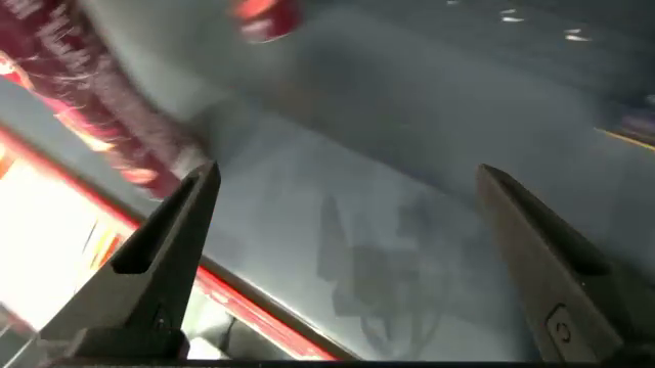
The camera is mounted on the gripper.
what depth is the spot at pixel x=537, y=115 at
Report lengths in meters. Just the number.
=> 0.309
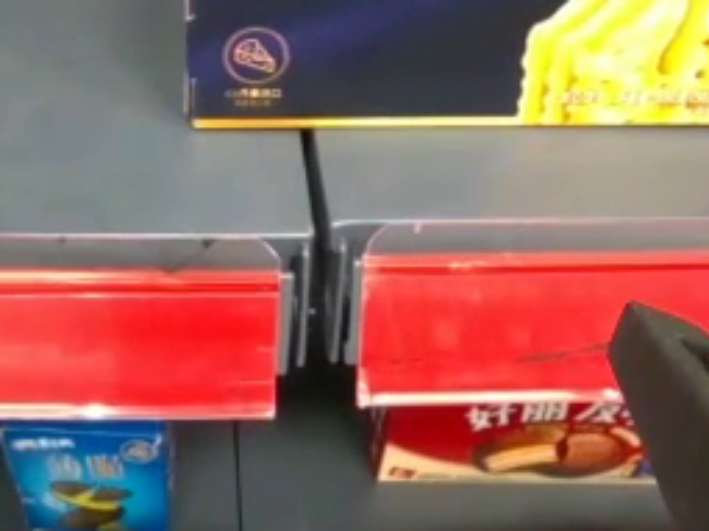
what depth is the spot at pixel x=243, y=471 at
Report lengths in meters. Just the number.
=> 0.650
